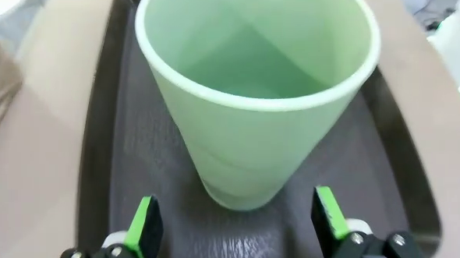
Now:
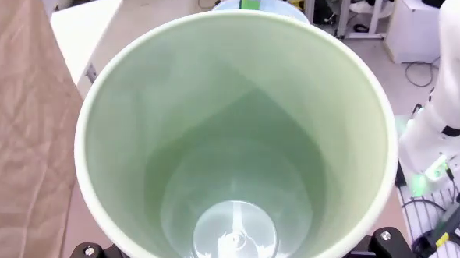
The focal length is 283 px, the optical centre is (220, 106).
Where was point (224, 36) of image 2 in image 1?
moved
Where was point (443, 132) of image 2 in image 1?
out of view
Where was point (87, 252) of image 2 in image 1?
on the gripper
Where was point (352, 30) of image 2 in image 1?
out of view
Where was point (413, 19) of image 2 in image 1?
out of view
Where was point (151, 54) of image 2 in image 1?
moved
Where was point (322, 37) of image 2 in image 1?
moved
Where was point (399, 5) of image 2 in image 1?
out of view
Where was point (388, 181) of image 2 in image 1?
on the gripper
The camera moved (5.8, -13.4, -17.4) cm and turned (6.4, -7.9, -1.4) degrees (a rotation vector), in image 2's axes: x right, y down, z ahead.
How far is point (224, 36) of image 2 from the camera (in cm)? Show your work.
Same point in image 1: it moved, so can't triangulate
Depth ≈ 10.9 cm
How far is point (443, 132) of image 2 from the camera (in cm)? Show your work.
Same point in image 1: out of view, so can't triangulate
Depth ≈ 45.2 cm
